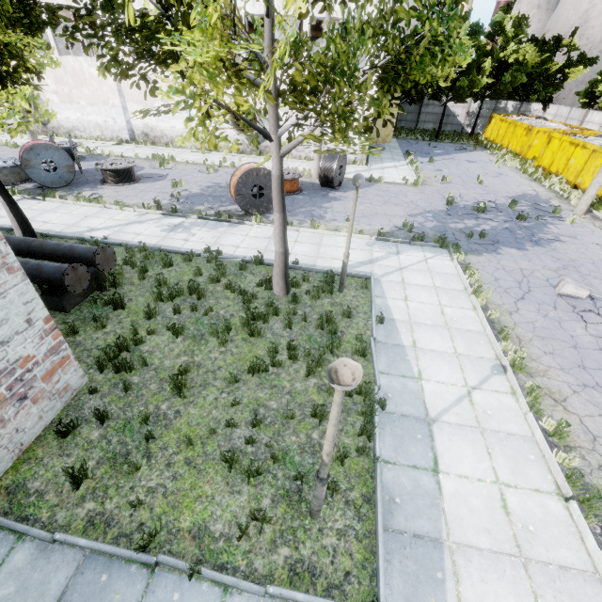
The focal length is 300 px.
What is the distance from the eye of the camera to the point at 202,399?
609cm

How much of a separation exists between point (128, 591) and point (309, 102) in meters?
7.70

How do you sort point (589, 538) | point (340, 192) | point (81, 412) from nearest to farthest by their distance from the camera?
point (589, 538) < point (81, 412) < point (340, 192)

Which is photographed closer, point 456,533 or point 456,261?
point 456,533

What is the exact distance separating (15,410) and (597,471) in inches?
392

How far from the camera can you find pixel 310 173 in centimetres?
1955

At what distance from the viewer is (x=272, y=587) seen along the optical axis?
382 cm

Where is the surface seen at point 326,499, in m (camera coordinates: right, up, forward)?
(0.41, -3.15, 4.76)

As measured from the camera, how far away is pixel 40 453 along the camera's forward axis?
16.7ft

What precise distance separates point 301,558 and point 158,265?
29.2 ft

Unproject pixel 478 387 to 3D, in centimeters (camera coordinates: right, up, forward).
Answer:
(393, -191, 667)

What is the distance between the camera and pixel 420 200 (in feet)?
54.6

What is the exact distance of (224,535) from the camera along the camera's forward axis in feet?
14.2

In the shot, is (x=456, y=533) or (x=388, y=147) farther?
(x=388, y=147)

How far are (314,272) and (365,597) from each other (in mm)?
7910

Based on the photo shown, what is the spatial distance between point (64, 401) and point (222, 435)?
3176 mm

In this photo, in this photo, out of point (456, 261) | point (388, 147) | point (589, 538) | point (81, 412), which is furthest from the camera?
point (388, 147)

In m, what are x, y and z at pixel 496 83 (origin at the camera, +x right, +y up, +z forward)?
(20.52, 22.89, 31.64)

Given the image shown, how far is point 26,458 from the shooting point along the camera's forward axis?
5.03 m

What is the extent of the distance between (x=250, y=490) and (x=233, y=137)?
24108 millimetres

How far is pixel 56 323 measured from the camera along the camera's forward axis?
7.62 m

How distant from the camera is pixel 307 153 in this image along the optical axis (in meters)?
22.6

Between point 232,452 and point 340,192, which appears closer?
point 232,452
